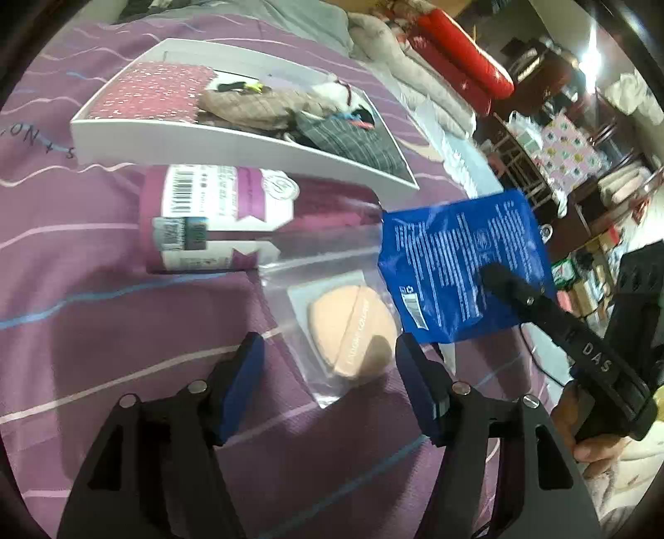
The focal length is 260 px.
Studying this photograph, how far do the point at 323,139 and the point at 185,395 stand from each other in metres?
0.15

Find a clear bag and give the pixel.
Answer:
[353,332]

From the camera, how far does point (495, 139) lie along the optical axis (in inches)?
70.12

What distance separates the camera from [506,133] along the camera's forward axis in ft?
4.95

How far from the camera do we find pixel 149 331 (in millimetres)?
90

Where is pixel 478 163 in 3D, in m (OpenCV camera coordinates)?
(0.591, -0.434, 0.825)

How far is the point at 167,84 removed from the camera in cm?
11.5

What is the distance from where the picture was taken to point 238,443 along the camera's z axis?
0.271 ft

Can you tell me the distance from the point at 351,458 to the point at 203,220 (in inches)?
4.99

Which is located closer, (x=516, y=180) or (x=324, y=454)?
(x=324, y=454)

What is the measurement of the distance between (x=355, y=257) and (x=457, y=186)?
24.3cm

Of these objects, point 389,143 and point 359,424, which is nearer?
point 359,424

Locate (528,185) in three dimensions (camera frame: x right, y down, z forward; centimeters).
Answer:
(163.3, -72.1, 152.7)

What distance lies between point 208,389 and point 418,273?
0.468 ft

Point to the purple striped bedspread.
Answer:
(83, 315)

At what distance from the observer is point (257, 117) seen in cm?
13.7

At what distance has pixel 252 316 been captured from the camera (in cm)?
11.8

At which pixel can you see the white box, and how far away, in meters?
[233,145], 0.128 meters

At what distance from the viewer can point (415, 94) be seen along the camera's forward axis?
25.96 inches

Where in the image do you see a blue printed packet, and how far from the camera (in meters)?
[452, 265], 0.158 meters

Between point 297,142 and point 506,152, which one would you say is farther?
point 506,152

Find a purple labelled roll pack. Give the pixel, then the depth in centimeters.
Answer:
(208, 220), 9.7 centimeters
